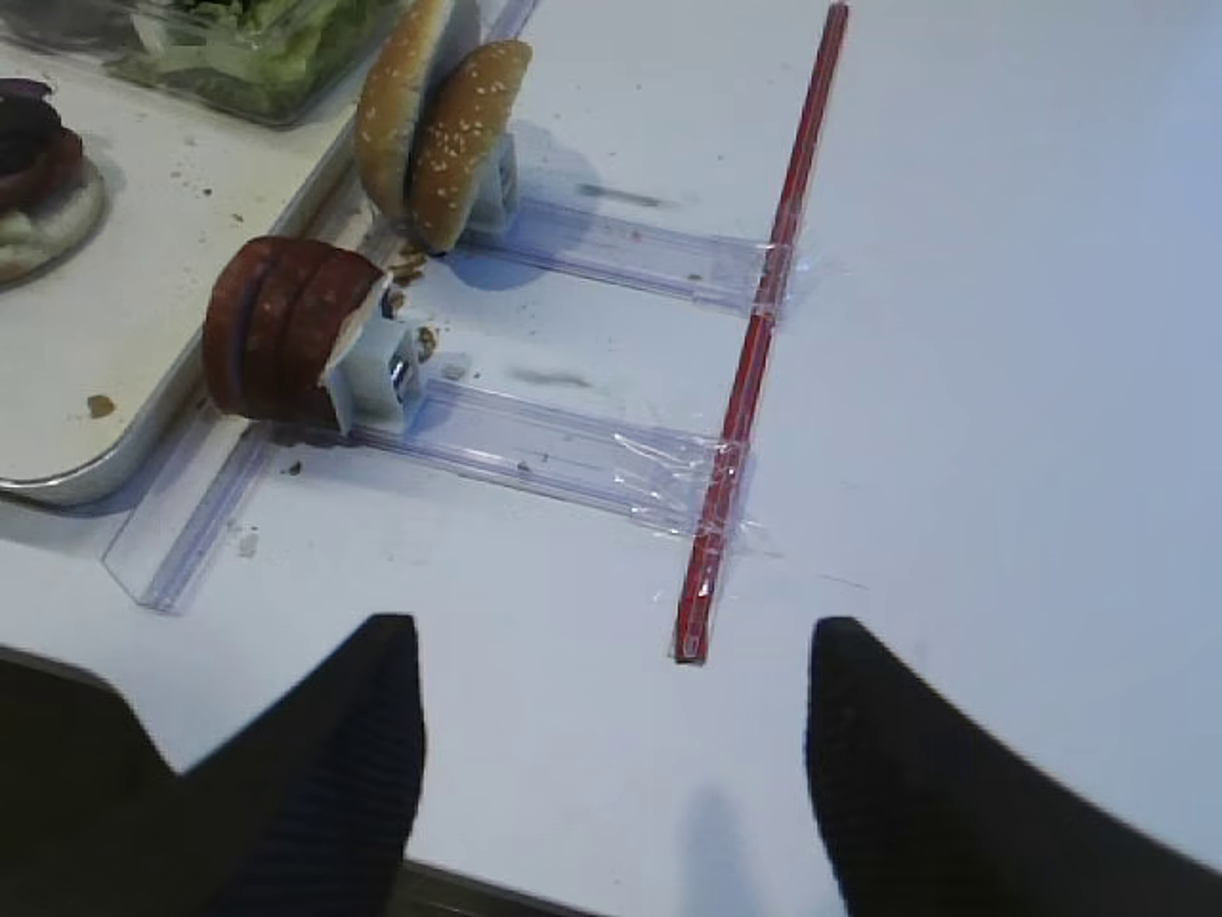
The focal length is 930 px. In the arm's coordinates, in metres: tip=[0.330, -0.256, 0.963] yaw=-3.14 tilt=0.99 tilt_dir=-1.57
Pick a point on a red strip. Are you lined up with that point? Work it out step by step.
Red strip: at (764, 325)
Spot straight below the gripper: (607, 904)
Gap right in the picture ≈ 0.063 m
Gap up in the picture ≈ 0.214 m
Picture right, in the arm's axes = (cos(yaw), sin(yaw)) = (cos(-3.14), sin(-3.14)) = (-1.000, -0.002)
Picture up, in the arm's axes = (-sin(yaw), cos(yaw)) = (0.002, -1.000)
Move = gap right × picture right + gap up × picture up = 0.063 × (-1.000, -0.002) + 0.214 × (0.002, -1.000) = (-0.063, -0.214) m
Target = tip + move = (0.330, -0.256) + (-0.063, -0.214) = (0.267, -0.470) m
Length of the move = √((-0.063)² + (-0.214)²) = 0.223 m
Lined up (within 0.02 m)? 0.223 ≥ 0.02, so no
